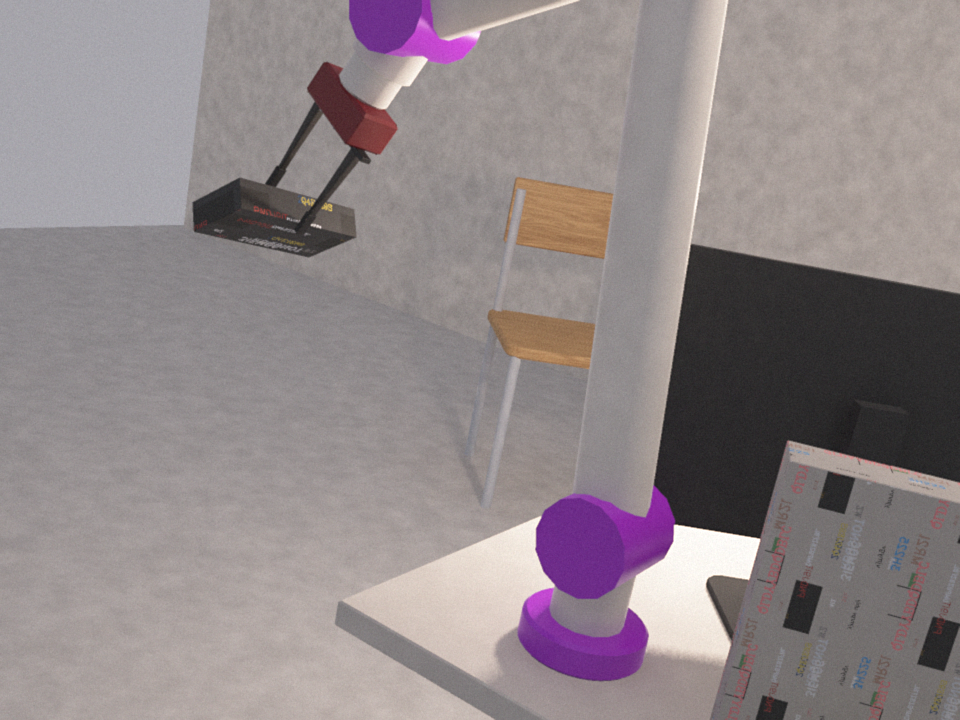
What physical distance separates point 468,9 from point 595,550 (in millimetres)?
553

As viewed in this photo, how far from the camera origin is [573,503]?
1.074 metres

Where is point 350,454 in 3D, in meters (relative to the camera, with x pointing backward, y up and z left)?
(-3.222, -0.272, 0.373)

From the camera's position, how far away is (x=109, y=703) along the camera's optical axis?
1.915 meters

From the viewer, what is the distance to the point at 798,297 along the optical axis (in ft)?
3.893

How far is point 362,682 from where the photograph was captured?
2120 mm

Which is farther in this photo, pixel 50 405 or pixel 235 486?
pixel 50 405

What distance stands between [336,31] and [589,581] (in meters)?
4.378

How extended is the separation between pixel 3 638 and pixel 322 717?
604 millimetres

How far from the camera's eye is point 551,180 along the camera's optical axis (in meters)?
4.440

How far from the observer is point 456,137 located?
4.699 meters

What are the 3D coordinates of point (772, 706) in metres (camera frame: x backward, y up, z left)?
(-0.972, -0.301, -0.254)

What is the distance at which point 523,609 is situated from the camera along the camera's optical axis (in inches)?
44.99

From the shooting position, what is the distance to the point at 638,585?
4.335 feet

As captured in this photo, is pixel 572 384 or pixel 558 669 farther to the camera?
pixel 572 384

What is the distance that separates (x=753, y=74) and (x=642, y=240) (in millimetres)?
3116

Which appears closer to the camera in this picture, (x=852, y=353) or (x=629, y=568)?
(x=629, y=568)
